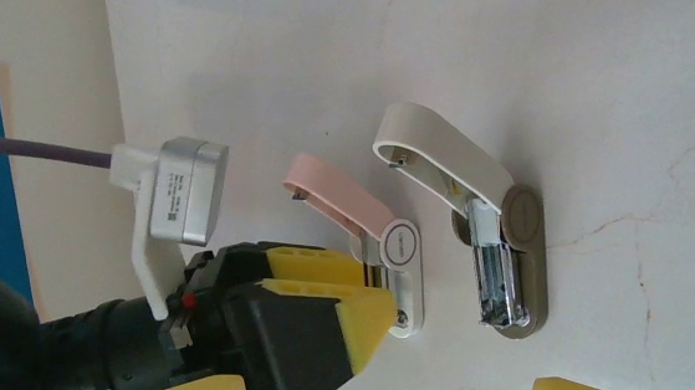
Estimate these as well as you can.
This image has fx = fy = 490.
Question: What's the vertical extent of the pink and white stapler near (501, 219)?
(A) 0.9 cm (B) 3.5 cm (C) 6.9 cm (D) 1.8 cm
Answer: (C)

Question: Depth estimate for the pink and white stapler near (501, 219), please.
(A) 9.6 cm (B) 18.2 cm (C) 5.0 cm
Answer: (B)

